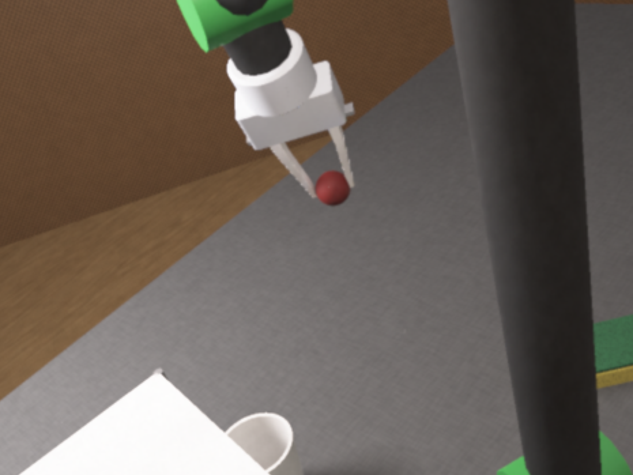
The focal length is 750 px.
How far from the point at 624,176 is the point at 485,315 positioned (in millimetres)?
355

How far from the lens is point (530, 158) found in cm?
36.4

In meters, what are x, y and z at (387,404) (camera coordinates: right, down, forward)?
(0.087, 0.207, 0.914)

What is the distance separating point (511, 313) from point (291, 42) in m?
0.353

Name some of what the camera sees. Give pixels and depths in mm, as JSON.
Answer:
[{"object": "ball", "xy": [332, 188], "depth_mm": 821}]

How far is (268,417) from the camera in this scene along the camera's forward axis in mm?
823

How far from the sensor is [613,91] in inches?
53.37

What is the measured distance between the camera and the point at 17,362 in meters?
2.644

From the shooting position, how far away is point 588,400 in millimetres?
483

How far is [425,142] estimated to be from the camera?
140.8cm

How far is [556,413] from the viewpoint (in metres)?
0.482

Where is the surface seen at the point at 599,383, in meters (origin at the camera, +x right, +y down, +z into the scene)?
(0.321, 0.165, 0.833)

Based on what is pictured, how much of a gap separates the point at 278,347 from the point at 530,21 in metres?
0.793

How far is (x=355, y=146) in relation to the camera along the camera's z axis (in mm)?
1475

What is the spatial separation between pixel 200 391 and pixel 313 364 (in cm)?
16.4
